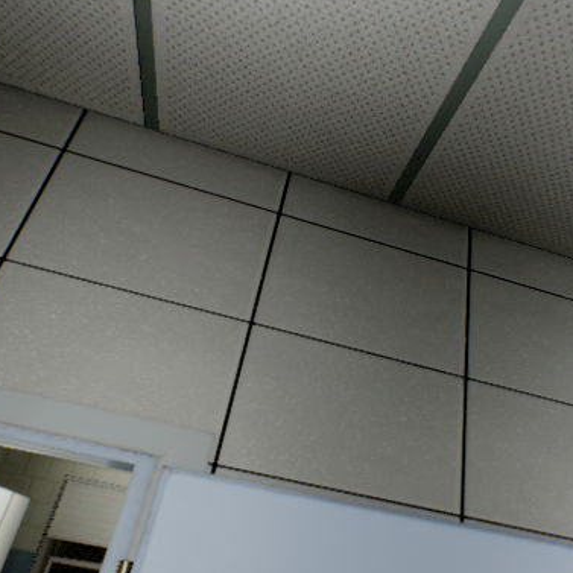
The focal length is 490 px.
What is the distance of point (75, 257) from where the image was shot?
1.70m

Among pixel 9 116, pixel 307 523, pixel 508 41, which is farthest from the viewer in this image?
pixel 9 116

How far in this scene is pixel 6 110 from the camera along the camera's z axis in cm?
194

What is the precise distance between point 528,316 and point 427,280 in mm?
452

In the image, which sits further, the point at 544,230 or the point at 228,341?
the point at 544,230

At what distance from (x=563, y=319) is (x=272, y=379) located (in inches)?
49.9

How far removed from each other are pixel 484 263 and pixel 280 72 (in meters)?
1.10

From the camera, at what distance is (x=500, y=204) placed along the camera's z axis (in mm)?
1930

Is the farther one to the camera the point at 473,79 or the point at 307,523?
the point at 473,79

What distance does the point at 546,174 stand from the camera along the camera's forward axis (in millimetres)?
1758

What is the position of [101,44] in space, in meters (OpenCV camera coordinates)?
(-0.60, -0.79, 1.73)

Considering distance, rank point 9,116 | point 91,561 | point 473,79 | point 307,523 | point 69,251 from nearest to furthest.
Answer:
1. point 307,523
2. point 473,79
3. point 69,251
4. point 9,116
5. point 91,561

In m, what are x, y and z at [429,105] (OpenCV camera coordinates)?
(0.48, -0.59, 1.64)

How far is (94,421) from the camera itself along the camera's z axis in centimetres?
142

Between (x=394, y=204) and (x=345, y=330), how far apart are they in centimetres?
66

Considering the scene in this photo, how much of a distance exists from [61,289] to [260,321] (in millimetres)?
647

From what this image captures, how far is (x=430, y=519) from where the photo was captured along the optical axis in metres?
1.37

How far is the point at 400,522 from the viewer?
1301mm

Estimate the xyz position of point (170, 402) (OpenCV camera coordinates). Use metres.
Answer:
(-0.35, 0.36, 1.51)

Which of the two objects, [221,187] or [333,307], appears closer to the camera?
[333,307]

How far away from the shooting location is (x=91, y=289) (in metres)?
1.65

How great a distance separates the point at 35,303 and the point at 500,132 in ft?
5.34

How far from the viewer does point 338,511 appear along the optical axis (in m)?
1.30
